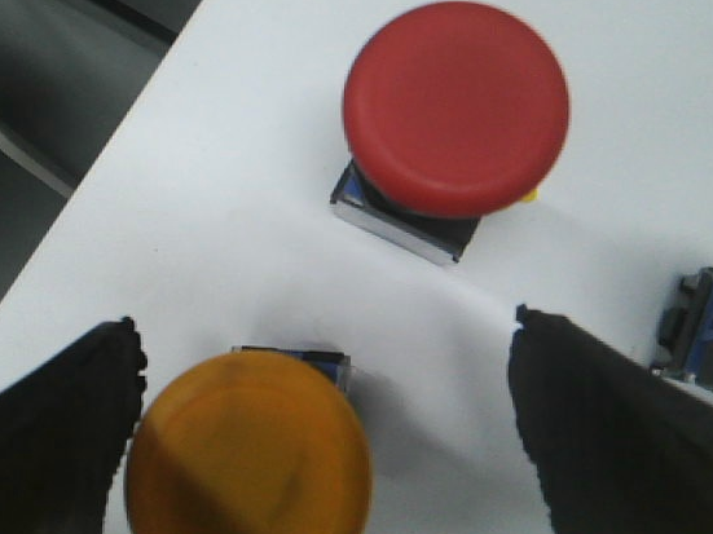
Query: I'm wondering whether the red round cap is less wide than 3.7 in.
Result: yes
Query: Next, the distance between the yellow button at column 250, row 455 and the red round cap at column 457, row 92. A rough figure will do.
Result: My estimate is 3 in.
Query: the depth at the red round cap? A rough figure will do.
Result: Approximately 4 in.
